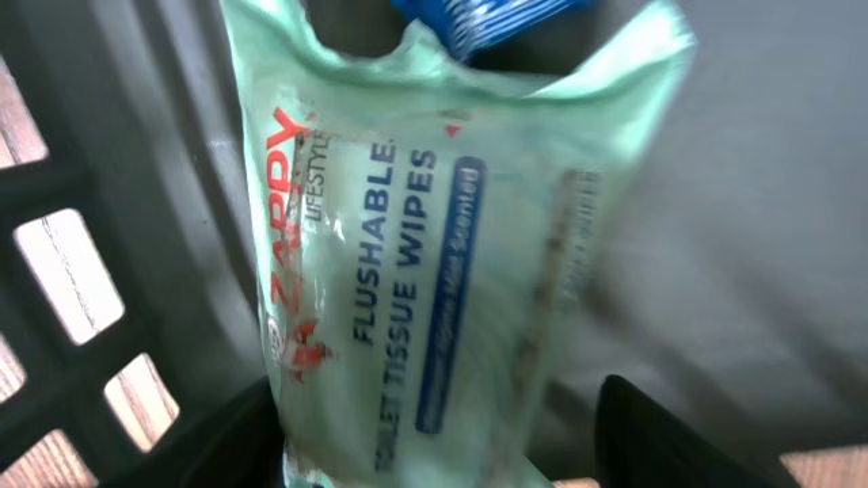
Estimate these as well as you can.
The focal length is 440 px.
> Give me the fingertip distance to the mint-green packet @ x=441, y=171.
5.5 cm.
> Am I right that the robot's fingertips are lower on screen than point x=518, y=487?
No.
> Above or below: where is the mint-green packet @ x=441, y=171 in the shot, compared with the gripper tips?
Above.
